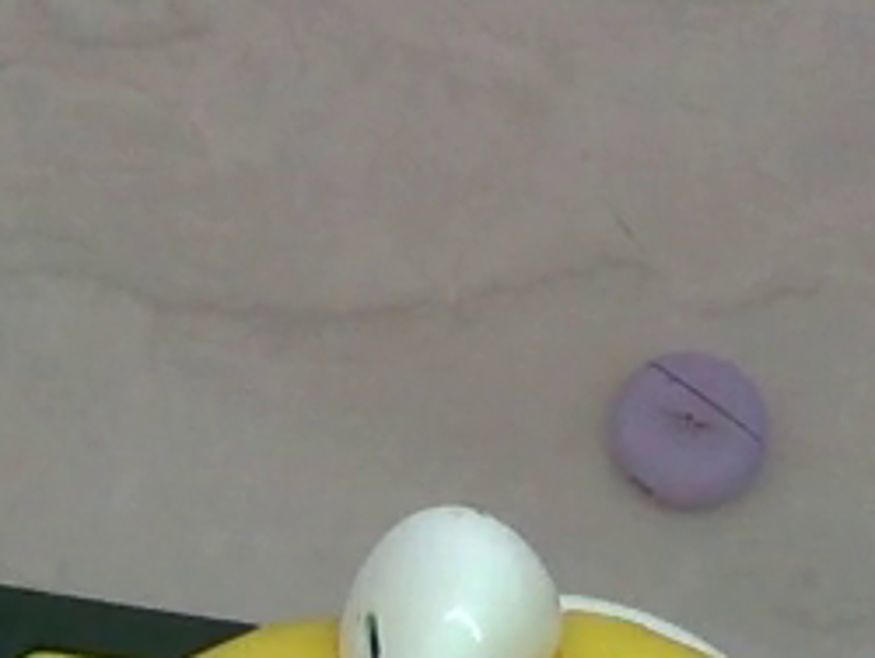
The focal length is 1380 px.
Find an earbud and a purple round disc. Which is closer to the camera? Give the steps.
Earbud: at (453, 621), depth ≈ 7.8 cm
Purple round disc: at (687, 411), depth ≈ 43.6 cm
Compare the depths: 7.8 < 43.6
Closer: earbud
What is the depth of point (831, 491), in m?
0.440
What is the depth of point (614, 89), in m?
0.528
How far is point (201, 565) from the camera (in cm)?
44.5
